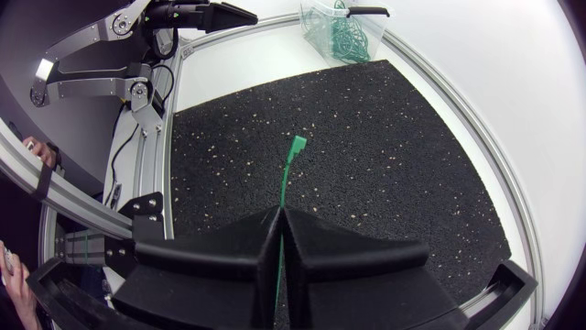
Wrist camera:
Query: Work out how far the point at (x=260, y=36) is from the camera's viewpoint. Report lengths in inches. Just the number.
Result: 25.5
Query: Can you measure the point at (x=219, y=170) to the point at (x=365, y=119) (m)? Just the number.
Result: 0.294
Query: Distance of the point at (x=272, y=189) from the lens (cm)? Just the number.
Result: 32.8
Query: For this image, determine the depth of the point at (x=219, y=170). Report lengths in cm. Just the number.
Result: 35.6
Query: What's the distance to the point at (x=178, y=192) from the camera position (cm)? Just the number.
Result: 33.8
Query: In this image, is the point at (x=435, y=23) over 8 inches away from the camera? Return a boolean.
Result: True
